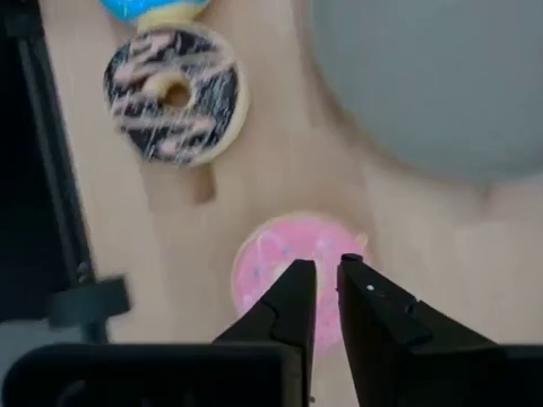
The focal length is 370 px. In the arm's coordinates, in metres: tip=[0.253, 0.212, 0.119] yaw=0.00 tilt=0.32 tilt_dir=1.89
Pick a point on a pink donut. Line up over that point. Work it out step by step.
Pink donut: pixel (304, 236)
Spot straight below the gripper: (328, 227)
Offset right in the image ≈ -0.013 m
Offset up in the image ≈ -0.006 m
Image right, in the arm's axes = (cos(yaw), sin(yaw)) = (cos(0.00), sin(0.00)) = (1.000, 0.000)
Image up, in the arm's axes = (-sin(yaw), cos(yaw)) = (0.000, 1.000)
Move = offset right × image right + offset up × image up = -0.013 × (1.000, 0.000) + (-0.006) × (0.000, 1.000) = (-0.013, -0.006) m
Goal = tip + move = (0.253, 0.212) + (-0.013, -0.006) = (0.240, 0.206) m
Distance to move = √((-0.013)² + (-0.006)²) = 0.014 m
Lined up to begin with (within 0.02 m)? 0.014 < 0.02, so yes
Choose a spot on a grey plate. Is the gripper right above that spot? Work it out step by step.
Grey plate: pixel (488, 86)
Spot straight below the gripper: (328, 227)
Offset right in the image ≈ 0.093 m
Offset up in the image ≈ 0.082 m
Image right, in the arm's axes = (cos(yaw), sin(yaw)) = (cos(0.00), sin(0.00)) = (1.000, 0.000)
Image up, in the arm's axes = (-sin(yaw), cos(yaw)) = (0.000, 1.000)
Move = offset right × image right + offset up × image up = 0.093 × (1.000, 0.000) + 0.082 × (0.000, 1.000) = (0.093, 0.082) m
Goal = tip + move = (0.253, 0.212) + (0.093, 0.082) = (0.346, 0.294) m
Distance to move = √(0.093² + 0.082²) = 0.124 m
Lined up (within 0.02 m)? 0.124 ≥ 0.02, so no
